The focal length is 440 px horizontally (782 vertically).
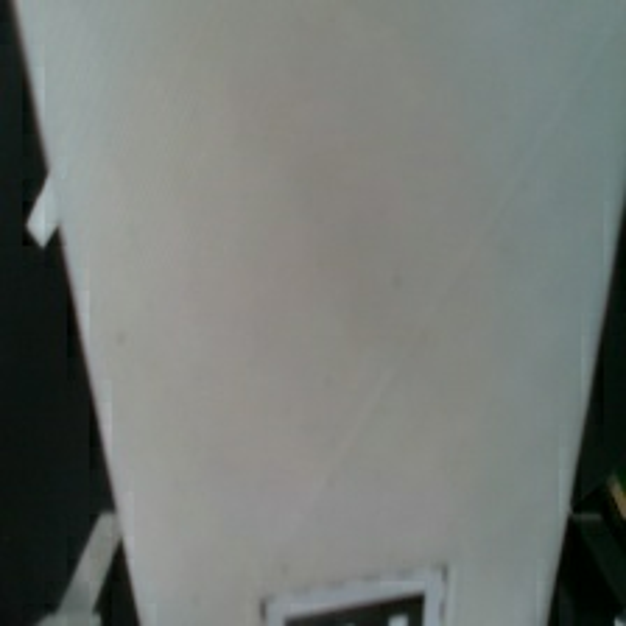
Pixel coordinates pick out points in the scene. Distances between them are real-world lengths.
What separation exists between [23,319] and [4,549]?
0.116m

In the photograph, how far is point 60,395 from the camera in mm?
266

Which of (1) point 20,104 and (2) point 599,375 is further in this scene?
(2) point 599,375

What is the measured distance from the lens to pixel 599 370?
0.863 feet

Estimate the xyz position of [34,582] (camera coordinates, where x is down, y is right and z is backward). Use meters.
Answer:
(0.110, -0.202, -0.315)

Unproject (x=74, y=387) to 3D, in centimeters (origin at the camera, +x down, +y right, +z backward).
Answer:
(2.6, -14.5, -26.4)

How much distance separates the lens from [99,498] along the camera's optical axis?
290 millimetres

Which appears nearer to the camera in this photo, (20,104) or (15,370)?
(20,104)

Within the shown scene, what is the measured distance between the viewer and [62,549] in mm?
305

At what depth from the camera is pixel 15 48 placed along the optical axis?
0.204 metres

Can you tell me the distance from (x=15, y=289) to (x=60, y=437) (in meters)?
0.060

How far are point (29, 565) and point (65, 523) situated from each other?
0.040 m

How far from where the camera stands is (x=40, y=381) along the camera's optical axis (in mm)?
263

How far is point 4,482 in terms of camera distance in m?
0.286

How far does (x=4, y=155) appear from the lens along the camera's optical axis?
221 millimetres

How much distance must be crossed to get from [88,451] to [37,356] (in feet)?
0.147

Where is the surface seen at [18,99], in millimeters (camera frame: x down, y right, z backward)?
(-56, -144, -212)

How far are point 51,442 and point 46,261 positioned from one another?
0.075 metres

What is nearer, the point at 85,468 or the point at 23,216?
the point at 23,216

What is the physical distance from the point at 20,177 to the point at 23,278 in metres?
0.035

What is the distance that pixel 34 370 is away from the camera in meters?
0.260
